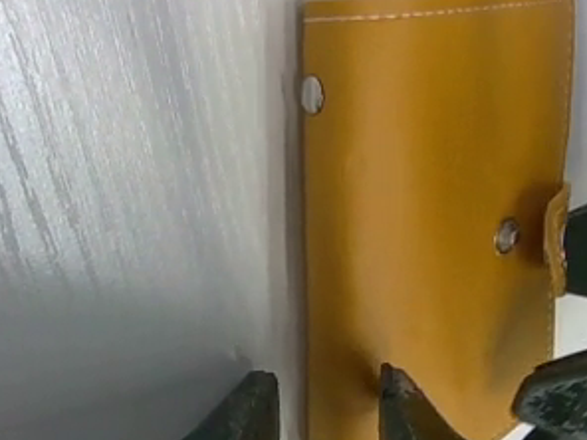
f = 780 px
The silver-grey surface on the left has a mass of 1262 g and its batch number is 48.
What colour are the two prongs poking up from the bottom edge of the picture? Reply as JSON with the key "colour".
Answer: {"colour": "black"}
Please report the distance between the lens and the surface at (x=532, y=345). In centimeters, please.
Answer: Approximately 18.5 centimeters
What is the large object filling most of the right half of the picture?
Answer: A leather-like wallet or pouch
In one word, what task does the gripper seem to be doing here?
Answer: Grasping
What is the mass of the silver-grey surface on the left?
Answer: 1262 g
